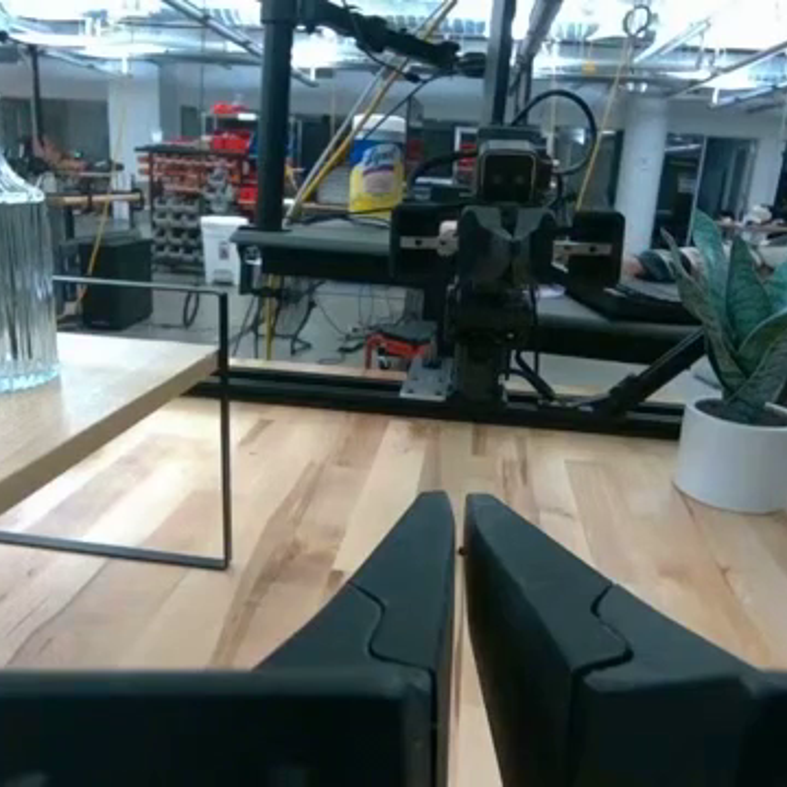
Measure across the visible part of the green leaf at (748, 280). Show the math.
Physical size: about 7.0 cm
Edge pixels: (748, 248), (748, 335)
Apparent size = 335 - 248 = 87 px
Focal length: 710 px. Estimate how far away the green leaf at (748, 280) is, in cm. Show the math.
Distance from the camera = focal length * physical size / apparent size = 710 * 7.0 / 87 = 57.1 cm
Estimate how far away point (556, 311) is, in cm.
99.6
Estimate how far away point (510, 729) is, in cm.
7.9
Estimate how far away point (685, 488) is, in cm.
60.6
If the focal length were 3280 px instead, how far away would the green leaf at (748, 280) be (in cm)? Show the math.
Distance from the camera = focal length * physical size / apparent size = 3280 * 7.0 / 87 = 263.9 cm
